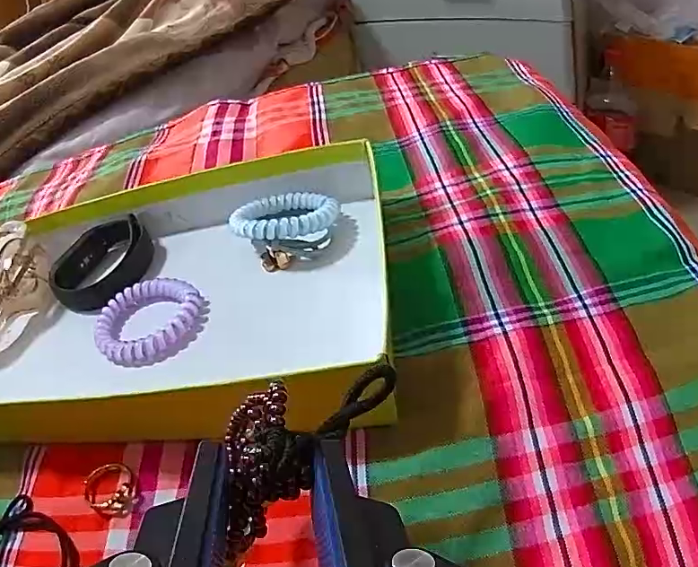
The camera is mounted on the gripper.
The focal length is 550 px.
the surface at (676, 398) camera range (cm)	16.8
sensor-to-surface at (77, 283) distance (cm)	28.6
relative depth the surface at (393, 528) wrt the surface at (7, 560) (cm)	-7.3
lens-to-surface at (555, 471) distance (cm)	16.1
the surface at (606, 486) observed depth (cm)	15.2
